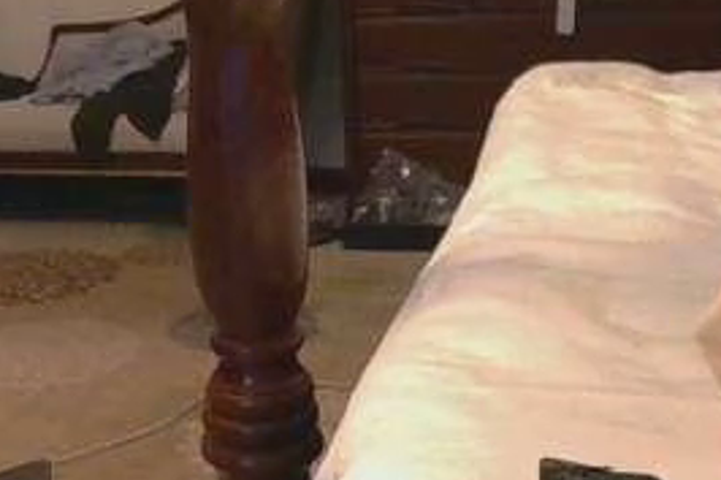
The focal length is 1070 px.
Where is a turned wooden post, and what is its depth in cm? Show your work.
Location: (234, 88)
Edges: (191, 74), (294, 68)
Apparent span = √((294 − 191)² + (74 − 68)²) = 103 px
True span ≈ 8.4 cm
Depth = focal length × true span ÷ apparent span = 1070 × 8.4 ÷ 103 = 87.3 cm
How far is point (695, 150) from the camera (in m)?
1.09
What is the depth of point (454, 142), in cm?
336.4
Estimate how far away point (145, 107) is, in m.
3.38
